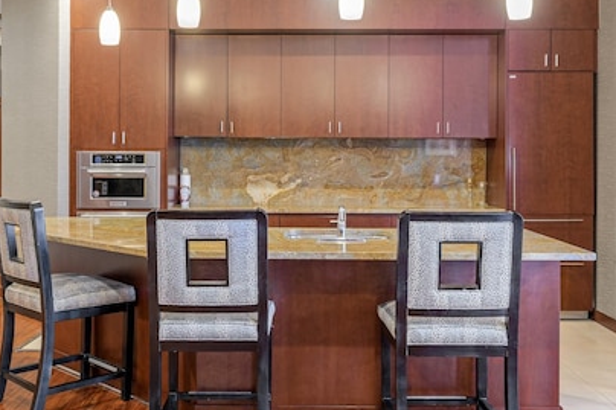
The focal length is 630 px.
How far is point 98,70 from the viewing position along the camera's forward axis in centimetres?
497

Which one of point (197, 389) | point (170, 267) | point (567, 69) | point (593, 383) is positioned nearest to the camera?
point (170, 267)

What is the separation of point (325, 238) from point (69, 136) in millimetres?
2954

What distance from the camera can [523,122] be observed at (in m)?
4.81

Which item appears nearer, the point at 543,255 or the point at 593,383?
the point at 543,255

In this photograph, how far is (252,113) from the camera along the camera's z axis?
199 inches

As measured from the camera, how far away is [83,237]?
3.00 m

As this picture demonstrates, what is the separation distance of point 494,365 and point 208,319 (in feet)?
4.36

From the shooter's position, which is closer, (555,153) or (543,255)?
(543,255)

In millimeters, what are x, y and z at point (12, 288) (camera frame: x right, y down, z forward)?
(-1385, 390, 3071)

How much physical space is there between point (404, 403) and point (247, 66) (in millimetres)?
3358

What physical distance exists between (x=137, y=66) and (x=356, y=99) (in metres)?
1.73

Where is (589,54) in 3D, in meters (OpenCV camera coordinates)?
(2.19, -1.18, 4.76)

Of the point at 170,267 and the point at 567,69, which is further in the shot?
the point at 567,69

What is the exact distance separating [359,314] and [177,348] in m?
0.83

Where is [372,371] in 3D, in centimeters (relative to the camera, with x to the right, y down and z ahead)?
(29, 74, 285)

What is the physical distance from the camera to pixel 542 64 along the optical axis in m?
4.77

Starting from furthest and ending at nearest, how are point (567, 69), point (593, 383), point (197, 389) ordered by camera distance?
point (567, 69) > point (593, 383) > point (197, 389)

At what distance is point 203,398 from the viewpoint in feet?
8.83

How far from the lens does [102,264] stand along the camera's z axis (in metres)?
3.35

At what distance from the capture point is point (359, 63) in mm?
4982

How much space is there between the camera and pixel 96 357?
3483mm

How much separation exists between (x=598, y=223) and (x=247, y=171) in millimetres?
2882
